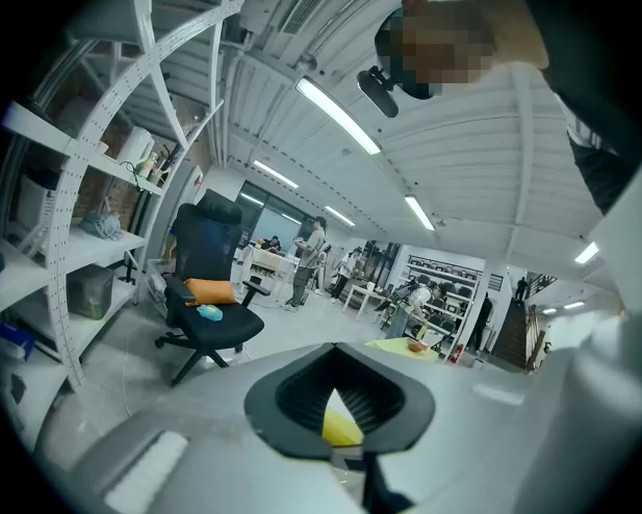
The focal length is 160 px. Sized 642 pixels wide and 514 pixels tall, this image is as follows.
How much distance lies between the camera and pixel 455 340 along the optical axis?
7.293 ft

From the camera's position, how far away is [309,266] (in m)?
2.411

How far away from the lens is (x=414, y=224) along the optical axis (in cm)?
348.7

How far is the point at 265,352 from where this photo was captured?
123.8cm

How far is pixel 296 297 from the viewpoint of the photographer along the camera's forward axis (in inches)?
98.41

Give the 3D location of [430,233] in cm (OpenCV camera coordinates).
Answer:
(271.5, -60.5, 340.5)

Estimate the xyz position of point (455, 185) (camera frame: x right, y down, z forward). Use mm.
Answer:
(1980, -1086, 1779)

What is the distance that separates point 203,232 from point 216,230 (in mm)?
101

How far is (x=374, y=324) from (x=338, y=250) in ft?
7.697

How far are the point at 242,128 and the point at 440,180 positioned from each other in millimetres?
3678

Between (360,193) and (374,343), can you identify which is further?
(360,193)

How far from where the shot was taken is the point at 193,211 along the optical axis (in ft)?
2.472

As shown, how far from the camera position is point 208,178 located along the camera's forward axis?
3.533m

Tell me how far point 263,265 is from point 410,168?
2723 millimetres

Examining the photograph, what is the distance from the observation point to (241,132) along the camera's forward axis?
252.4 centimetres

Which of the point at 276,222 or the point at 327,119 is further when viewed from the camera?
the point at 276,222

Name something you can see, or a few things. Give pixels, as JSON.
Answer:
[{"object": "cob", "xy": [340, 421]}]

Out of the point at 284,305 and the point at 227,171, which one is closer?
the point at 284,305
